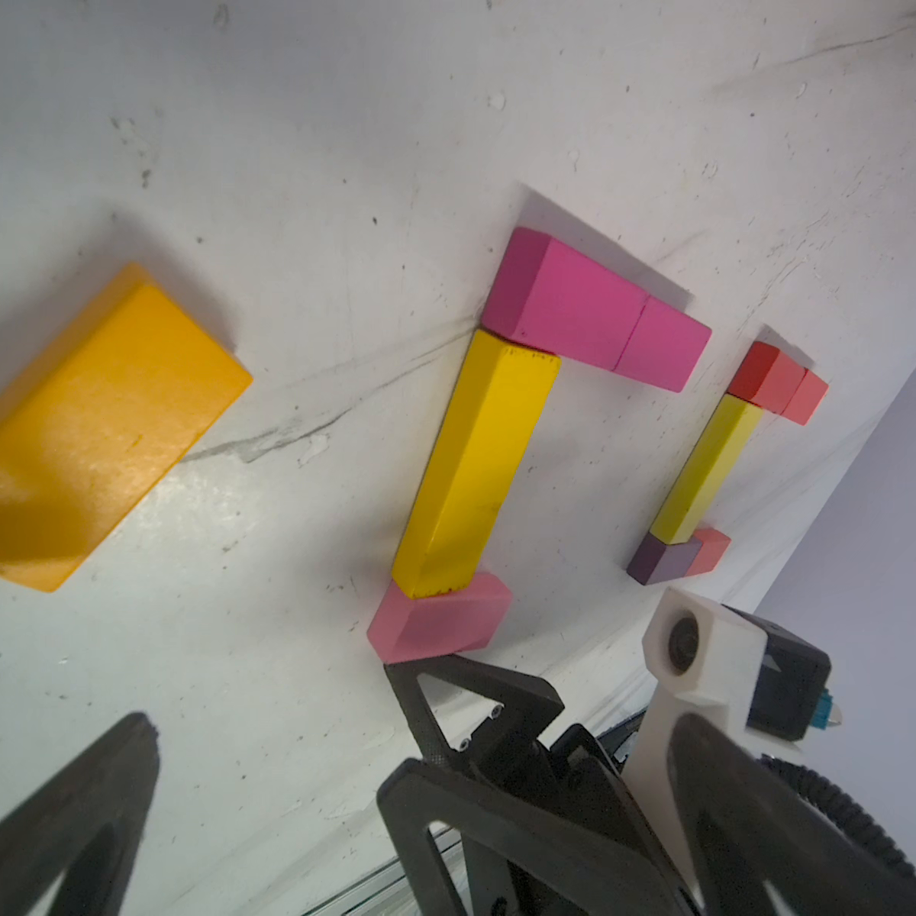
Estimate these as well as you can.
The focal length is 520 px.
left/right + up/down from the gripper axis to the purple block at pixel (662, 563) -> 150mm right, then 113mm down
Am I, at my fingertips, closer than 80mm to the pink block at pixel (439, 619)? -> no
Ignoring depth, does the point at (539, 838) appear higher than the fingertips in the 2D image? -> no
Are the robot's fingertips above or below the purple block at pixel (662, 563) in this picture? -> below
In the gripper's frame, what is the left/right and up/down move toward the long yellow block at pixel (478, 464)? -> 20mm right, then 8mm up
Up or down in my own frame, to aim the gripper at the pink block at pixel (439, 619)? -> down
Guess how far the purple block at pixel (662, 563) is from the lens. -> approximately 318mm
